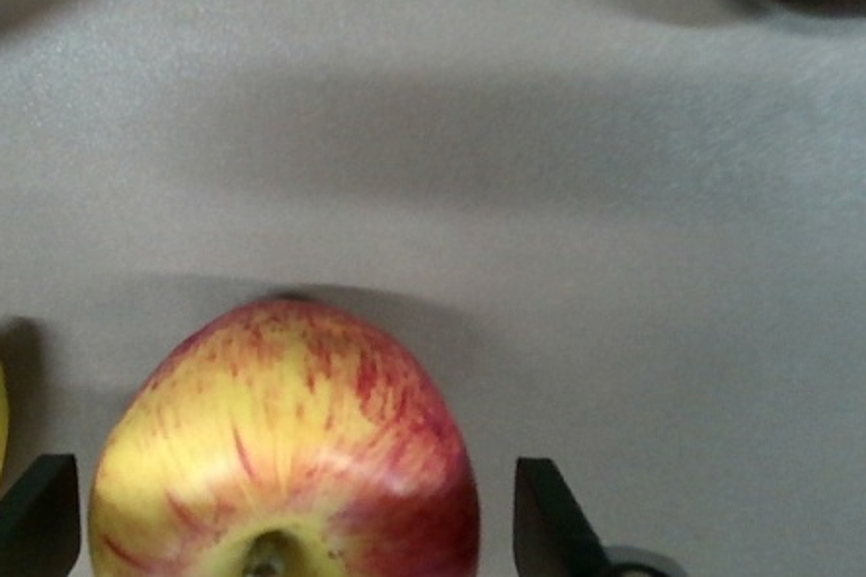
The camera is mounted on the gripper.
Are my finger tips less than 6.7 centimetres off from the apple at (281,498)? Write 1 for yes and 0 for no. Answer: 1
